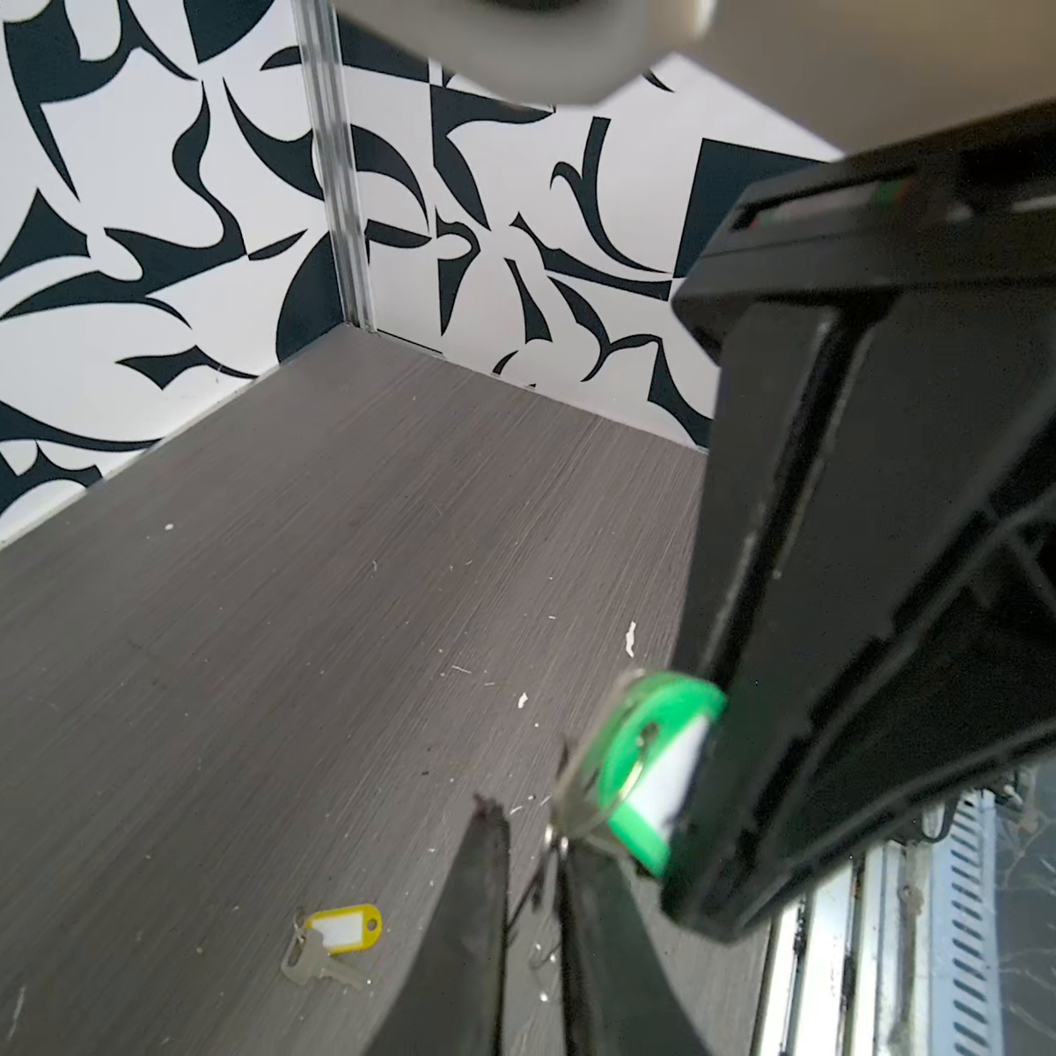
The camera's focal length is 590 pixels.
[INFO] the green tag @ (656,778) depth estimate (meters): 0.078
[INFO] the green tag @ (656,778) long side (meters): 0.024
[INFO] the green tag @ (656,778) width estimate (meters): 0.016
